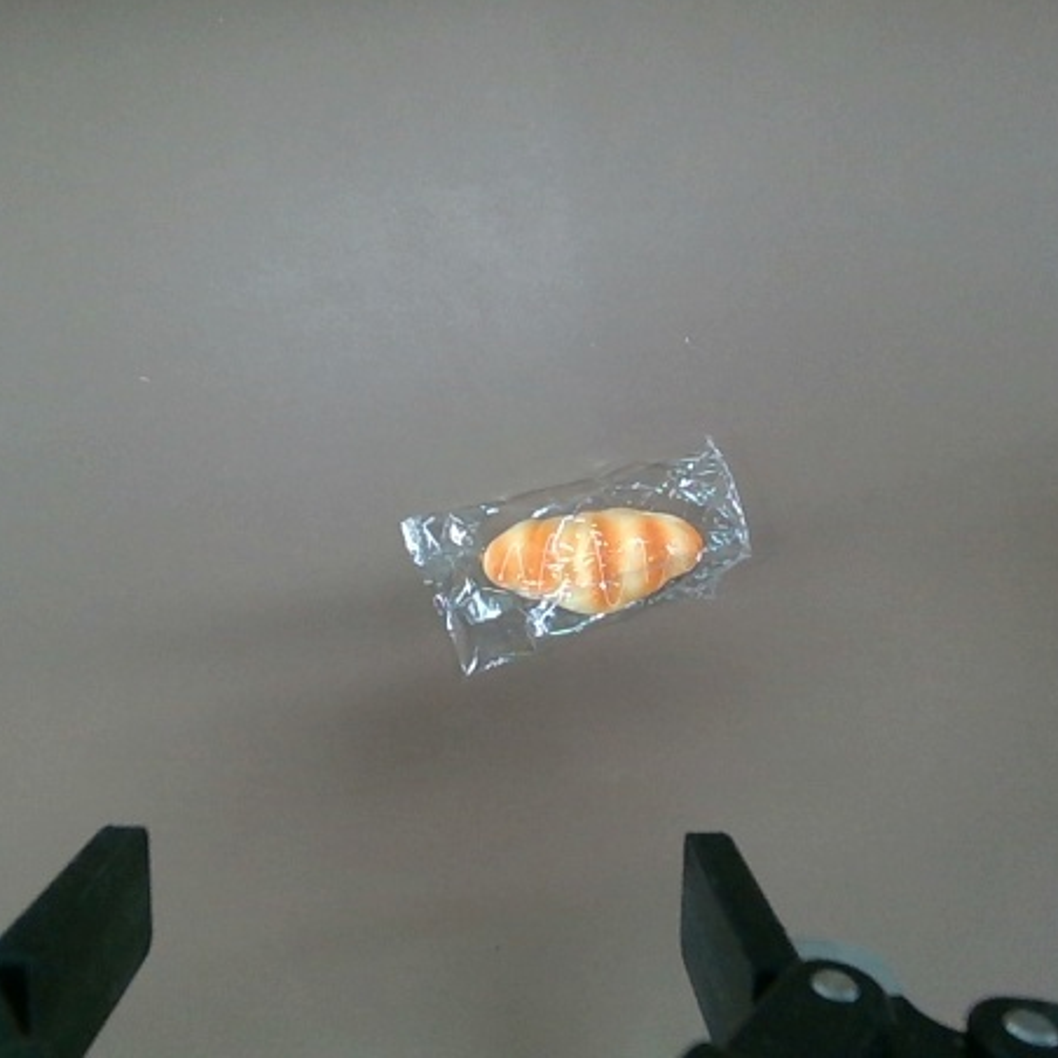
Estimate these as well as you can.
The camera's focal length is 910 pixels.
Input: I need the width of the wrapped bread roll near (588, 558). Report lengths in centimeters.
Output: 6.3
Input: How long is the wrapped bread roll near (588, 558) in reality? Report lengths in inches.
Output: 5.2
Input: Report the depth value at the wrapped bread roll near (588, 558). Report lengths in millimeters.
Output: 546
